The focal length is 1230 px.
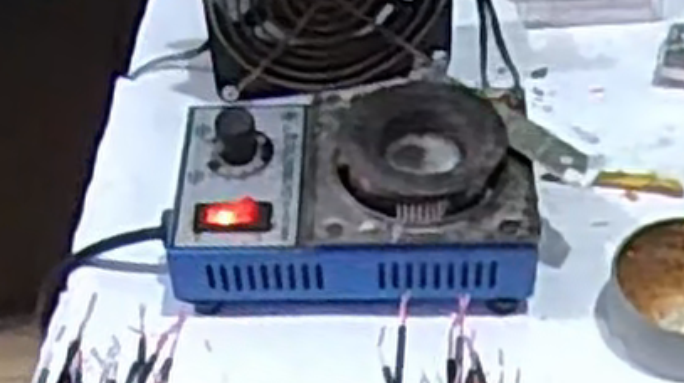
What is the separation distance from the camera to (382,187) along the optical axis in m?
0.493

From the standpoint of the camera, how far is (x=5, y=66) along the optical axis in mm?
880

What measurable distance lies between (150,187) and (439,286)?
0.146 meters

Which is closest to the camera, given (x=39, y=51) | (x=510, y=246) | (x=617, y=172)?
(x=510, y=246)

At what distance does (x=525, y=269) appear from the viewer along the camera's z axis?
495mm

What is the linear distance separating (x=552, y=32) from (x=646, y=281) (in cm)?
17.7

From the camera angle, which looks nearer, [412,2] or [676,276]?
[676,276]

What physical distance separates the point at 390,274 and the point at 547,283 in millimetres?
73

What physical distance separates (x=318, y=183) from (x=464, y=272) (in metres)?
0.072

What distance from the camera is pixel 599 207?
55.5cm

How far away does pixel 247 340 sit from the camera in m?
0.518

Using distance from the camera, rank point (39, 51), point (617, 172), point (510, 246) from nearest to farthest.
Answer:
point (510, 246), point (617, 172), point (39, 51)

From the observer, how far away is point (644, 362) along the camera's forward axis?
49.7cm

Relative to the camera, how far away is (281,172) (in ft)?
1.723

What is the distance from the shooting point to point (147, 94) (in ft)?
2.039

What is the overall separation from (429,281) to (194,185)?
0.108 metres

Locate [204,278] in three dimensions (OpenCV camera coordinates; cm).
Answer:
(-5.7, 3.5, 50.3)

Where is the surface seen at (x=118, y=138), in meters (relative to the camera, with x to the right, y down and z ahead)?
(-0.109, -0.026, 0.599)

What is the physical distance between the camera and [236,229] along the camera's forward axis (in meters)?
0.504

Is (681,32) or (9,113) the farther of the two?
(9,113)

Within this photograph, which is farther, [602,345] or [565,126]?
[565,126]

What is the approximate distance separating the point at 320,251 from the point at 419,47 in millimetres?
154

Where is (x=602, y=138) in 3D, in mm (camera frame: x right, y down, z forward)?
(123, -25, 590)
